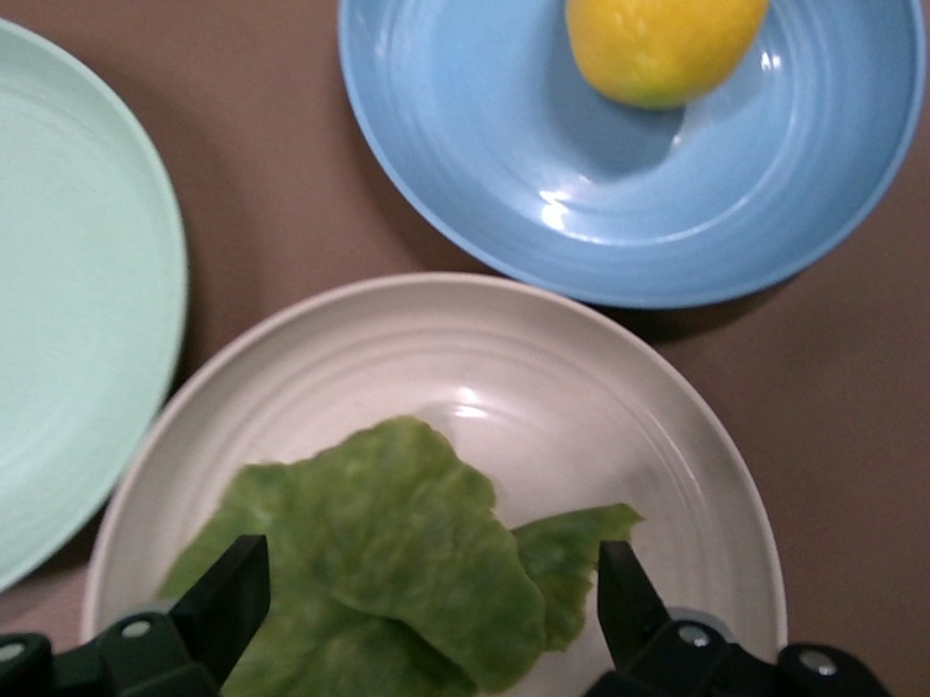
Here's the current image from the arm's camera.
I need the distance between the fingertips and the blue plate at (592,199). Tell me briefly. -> Around 5.2 in, I'd say.
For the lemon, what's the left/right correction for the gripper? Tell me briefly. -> Probably 2.5 in right.
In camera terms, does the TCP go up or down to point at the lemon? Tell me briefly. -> Shift up.
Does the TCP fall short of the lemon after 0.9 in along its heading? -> No
